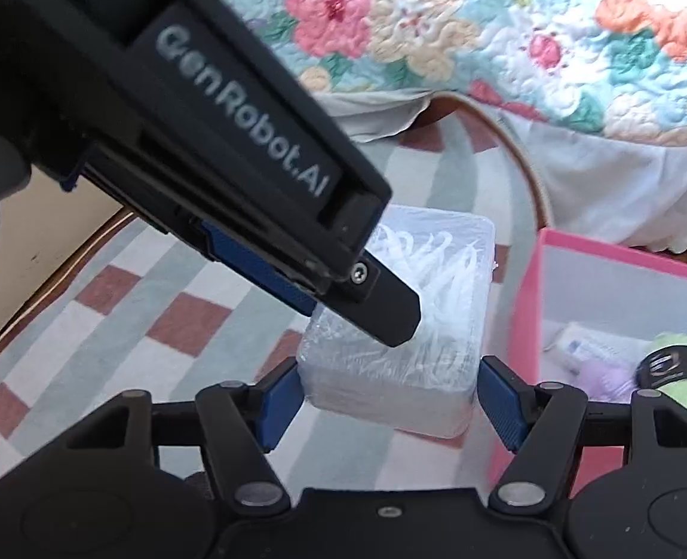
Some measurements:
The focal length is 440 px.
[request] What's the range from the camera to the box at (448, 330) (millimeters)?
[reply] 131 mm
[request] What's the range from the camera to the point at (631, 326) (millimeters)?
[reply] 387 mm
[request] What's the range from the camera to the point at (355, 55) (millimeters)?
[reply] 550 mm
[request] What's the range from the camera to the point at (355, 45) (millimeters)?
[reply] 538 mm
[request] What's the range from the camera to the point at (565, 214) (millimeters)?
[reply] 505 mm
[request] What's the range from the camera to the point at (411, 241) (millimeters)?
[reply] 157 mm
